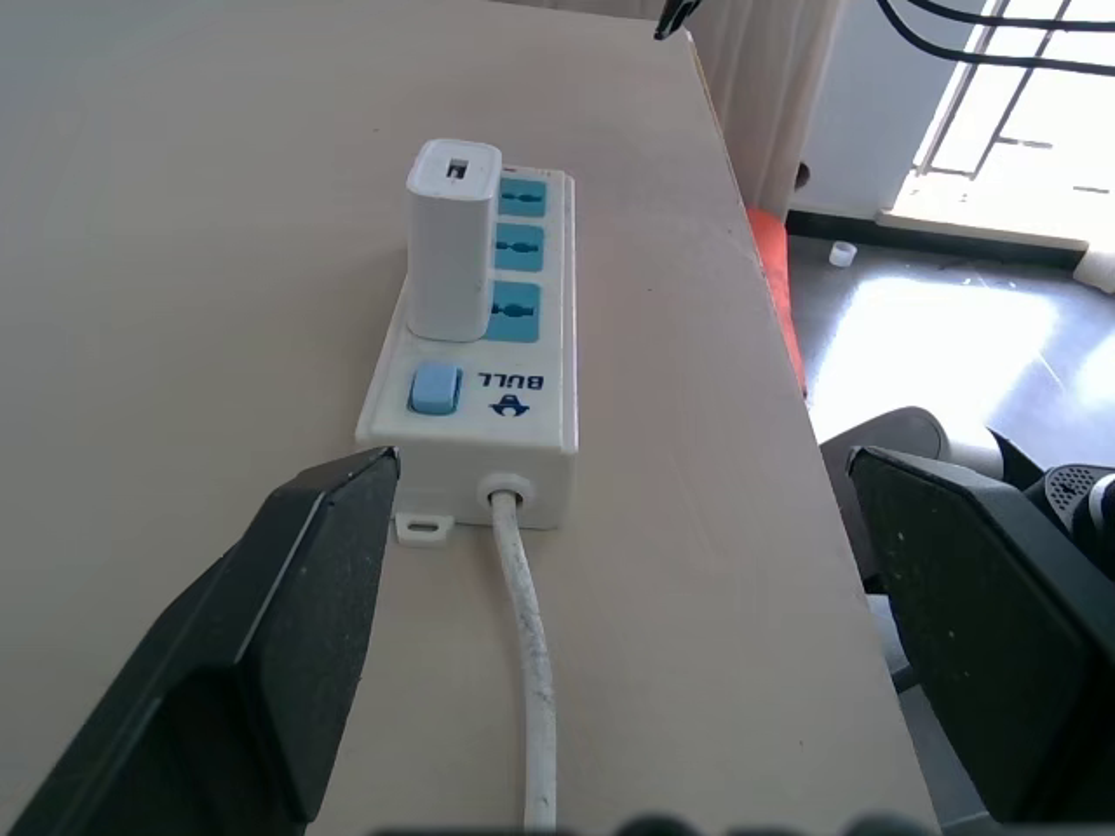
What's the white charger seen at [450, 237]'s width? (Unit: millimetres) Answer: 23mm
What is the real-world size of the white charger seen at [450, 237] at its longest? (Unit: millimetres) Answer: 58mm
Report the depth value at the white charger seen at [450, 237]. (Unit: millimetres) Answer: 181mm
